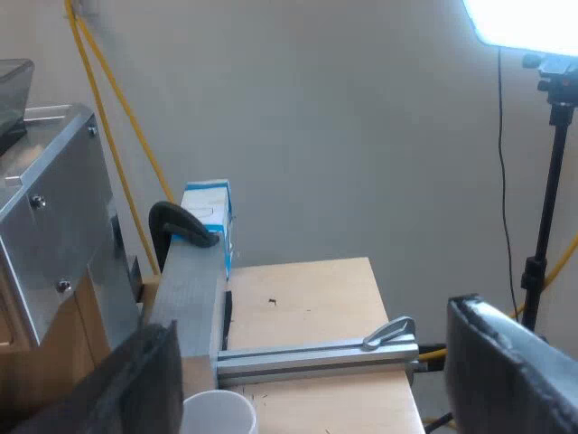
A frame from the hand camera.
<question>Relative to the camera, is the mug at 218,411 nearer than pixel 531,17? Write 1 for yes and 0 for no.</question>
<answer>1</answer>
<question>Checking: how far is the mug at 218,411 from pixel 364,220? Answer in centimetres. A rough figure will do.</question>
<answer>Looks like 95 centimetres.</answer>
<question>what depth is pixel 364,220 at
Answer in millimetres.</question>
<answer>1418 millimetres or so.</answer>
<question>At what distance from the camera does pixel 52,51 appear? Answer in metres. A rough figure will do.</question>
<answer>Depth: 1.18 metres.</answer>
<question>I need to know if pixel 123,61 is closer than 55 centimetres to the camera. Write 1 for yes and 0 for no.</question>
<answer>0</answer>
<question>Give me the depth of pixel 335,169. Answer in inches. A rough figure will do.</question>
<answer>I'd say 53 inches.</answer>
